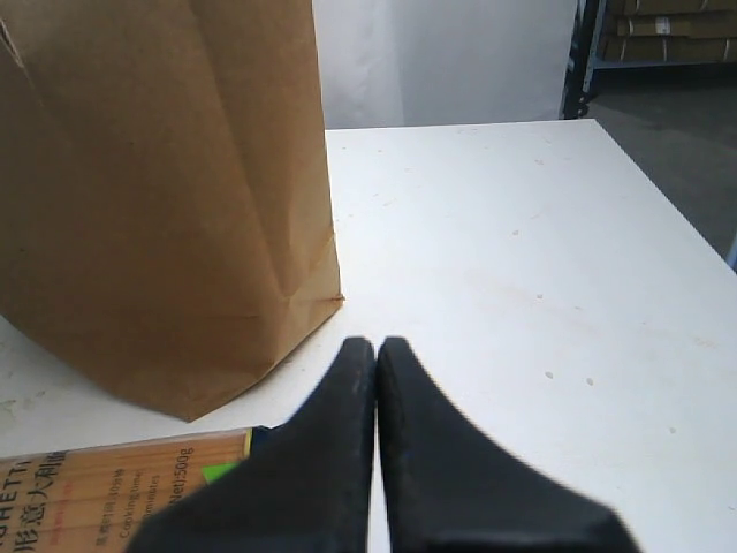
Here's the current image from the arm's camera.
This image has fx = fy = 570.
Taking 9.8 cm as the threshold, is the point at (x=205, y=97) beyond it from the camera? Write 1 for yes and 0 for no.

1

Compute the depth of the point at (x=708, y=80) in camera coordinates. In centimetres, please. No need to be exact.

Looks like 308 cm.

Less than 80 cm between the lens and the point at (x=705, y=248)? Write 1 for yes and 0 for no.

1

